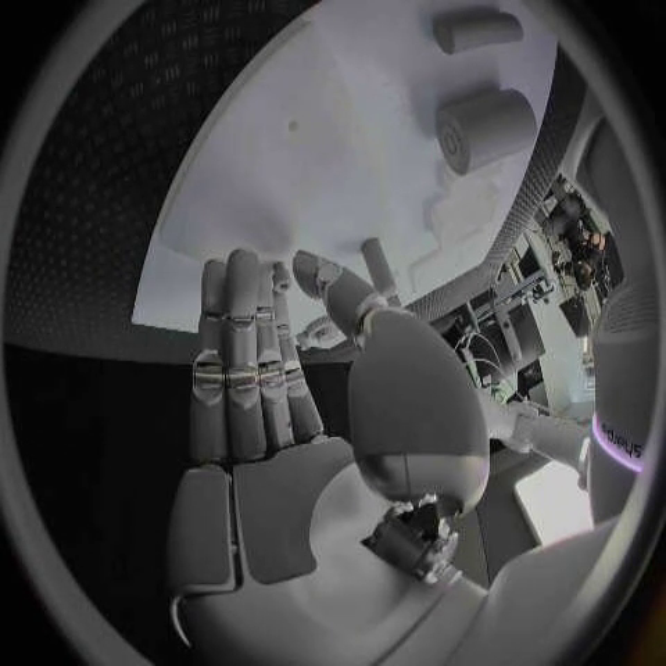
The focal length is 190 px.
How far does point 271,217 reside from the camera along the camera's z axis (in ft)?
0.320

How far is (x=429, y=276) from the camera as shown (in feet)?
0.894

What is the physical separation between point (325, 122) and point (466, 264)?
1.086ft

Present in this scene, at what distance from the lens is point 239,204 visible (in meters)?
0.082

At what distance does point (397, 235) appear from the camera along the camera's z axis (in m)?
0.158

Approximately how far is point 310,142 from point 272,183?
0.082ft

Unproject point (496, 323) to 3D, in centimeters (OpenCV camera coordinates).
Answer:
(116.2, -5.1, 98.5)

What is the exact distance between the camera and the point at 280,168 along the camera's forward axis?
7.6cm

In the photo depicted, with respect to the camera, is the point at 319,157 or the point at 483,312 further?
the point at 483,312

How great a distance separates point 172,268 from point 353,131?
0.130m

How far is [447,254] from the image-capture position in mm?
218

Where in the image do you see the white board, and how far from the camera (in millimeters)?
[319,165], 83 millimeters

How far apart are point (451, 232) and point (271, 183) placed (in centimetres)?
19.6

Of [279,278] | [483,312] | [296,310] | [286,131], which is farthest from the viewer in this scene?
[483,312]

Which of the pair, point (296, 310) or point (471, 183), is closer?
point (471, 183)

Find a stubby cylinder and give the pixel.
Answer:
(486, 126)

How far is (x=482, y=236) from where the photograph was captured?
19.7 cm

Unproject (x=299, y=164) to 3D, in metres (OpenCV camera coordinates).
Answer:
(-0.015, -0.067, 0.078)

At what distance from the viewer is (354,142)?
0.077 meters
